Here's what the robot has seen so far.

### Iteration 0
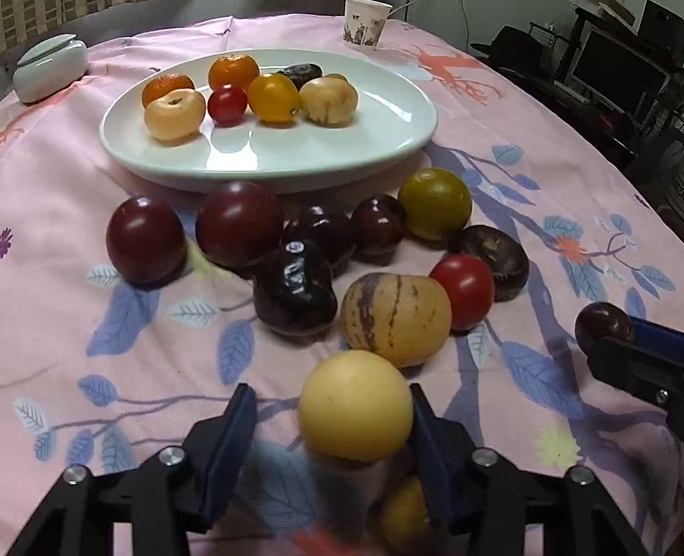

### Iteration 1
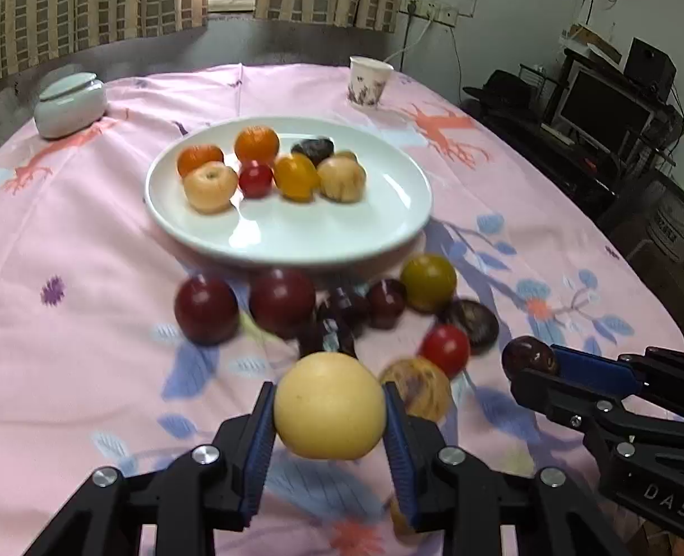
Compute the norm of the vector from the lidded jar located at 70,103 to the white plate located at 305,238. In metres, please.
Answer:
The vector from the lidded jar located at 70,103 to the white plate located at 305,238 has a length of 0.475m.
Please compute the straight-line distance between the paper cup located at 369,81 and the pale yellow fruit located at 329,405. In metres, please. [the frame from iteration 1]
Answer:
Measured in 3D, the distance from the paper cup located at 369,81 to the pale yellow fruit located at 329,405 is 0.533m.
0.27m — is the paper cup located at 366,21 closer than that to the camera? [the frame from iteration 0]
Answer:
No.
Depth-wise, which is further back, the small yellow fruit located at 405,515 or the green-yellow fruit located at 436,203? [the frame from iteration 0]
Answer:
Of the small yellow fruit located at 405,515 and the green-yellow fruit located at 436,203, the one farther from the camera is the green-yellow fruit.
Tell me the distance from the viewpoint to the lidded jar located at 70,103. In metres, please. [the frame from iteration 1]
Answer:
The depth of the lidded jar located at 70,103 is 0.364m.
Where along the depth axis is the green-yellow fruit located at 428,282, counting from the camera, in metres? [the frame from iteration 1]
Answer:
Judging by eye, the green-yellow fruit located at 428,282 is 0.223m from the camera.
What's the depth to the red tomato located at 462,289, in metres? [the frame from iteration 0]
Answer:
The camera sees the red tomato located at 462,289 at a depth of 0.136m.
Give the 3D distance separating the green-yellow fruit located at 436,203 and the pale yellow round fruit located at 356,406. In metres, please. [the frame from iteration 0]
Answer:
A string stretched from the green-yellow fruit located at 436,203 to the pale yellow round fruit located at 356,406 would measure 0.111m.
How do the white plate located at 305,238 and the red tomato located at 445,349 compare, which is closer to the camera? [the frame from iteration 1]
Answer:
Looking at the white plate located at 305,238 and the red tomato located at 445,349, the camera sits closer to the red tomato.
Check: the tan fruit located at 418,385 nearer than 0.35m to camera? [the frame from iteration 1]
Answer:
Yes.
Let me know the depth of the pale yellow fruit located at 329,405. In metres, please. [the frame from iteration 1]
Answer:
The camera sees the pale yellow fruit located at 329,405 at a depth of 0.098m.
